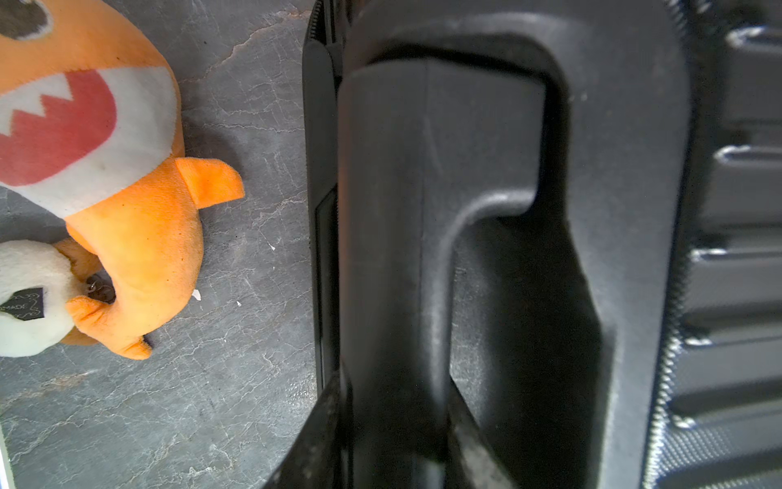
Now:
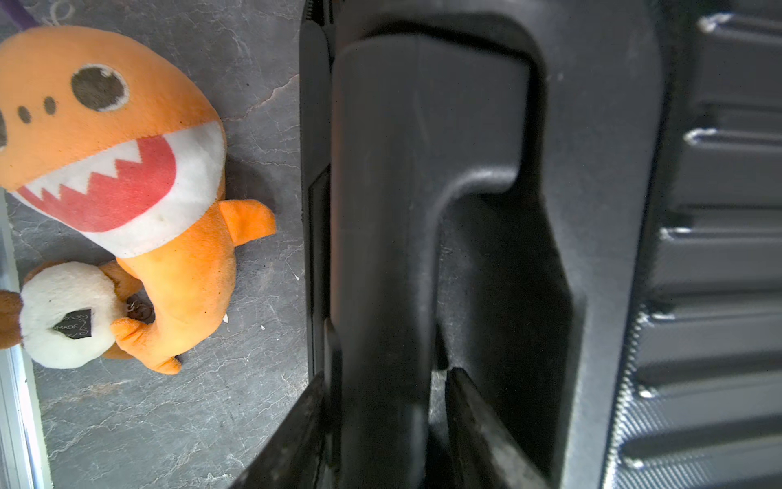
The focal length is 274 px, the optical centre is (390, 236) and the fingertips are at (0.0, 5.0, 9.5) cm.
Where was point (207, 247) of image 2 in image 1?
[162, 205]
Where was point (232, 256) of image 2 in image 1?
[195, 219]
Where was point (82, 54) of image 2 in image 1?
out of view
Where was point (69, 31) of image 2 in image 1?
out of view
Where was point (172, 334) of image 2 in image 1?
[133, 308]
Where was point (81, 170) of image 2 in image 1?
[1, 108]
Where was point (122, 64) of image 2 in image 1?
out of view
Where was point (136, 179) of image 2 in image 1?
[68, 118]
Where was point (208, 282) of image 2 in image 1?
[167, 244]
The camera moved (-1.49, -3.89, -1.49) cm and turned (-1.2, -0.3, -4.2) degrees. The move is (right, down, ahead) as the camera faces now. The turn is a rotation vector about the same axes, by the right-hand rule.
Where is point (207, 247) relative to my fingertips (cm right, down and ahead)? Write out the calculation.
Match in image 1: (162, 205)
Lens distortion: small
Without the rotation = (162, 205) rotated by (1.2, 0.3, 4.2) degrees = (167, 183)
Disparity in y = 183 - 247 = -64 px
Pixels from centre = 183 - 236 = -53 px
Depth = (focal length * move down - pixels from centre * move ahead) / disparity = (274 * (-3.89) - (-53) * (-1.49)) / (-64) = (-1065.86 - 78.97) / (-64) = -1144.83 / (-64) = 17.9 cm
Right of the camera = (x - centre x) * depth / focal length = (207 - 390) * 17.9 / 274 = -12.0 cm
Down from the camera = (y - centre y) * depth / focal length = (247 - 236) * 17.9 / 274 = 0.7 cm
From the fingertips = (right, down, depth) - fingertips = (-12.0, 0.7, 17.9) - (0.0, 5.0, 9.5) = (-12.0, -4.3, 8.4) cm
Would the fingertips close on that exact spot? no
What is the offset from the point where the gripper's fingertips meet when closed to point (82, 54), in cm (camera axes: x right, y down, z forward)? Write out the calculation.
Match in image 1: out of view, so can't triangulate
Depth by eye ~ 13.6 cm
Right of the camera ~ -15.4 cm
Down from the camera ~ -8.5 cm
From the fingertips = (right, down, depth) - fingertips = (-15.4, -8.5, 13.6) - (0.0, 5.0, 9.5) = (-15.4, -13.5, 4.1) cm
Would the fingertips close on that exact spot? no
